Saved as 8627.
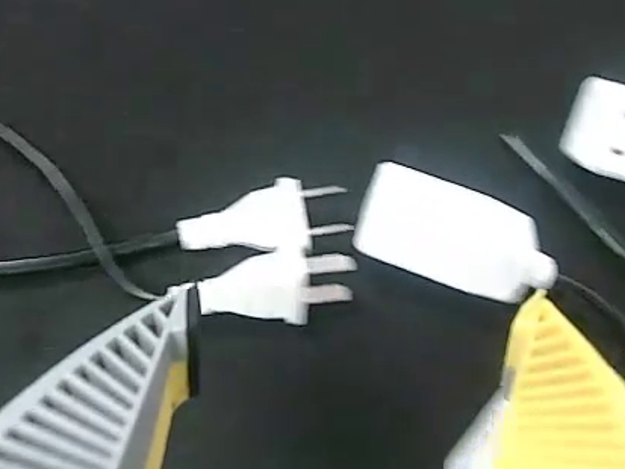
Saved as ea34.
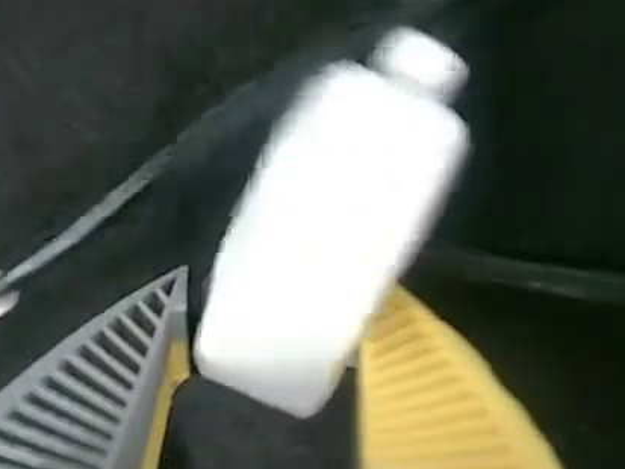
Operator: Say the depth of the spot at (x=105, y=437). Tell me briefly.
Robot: The camera is 8.6cm from the spot at (x=105, y=437).
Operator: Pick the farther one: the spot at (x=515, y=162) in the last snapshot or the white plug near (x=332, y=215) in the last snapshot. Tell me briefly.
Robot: The spot at (x=515, y=162) in the last snapshot is further.
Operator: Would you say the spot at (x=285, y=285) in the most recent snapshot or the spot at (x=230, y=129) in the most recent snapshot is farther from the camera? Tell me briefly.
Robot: The spot at (x=230, y=129) in the most recent snapshot is the farther one.
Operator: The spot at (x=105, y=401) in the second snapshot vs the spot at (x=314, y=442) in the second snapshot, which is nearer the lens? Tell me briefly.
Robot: The spot at (x=105, y=401) in the second snapshot is the nearer one.
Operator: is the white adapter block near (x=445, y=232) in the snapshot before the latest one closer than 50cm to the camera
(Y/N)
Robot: Y
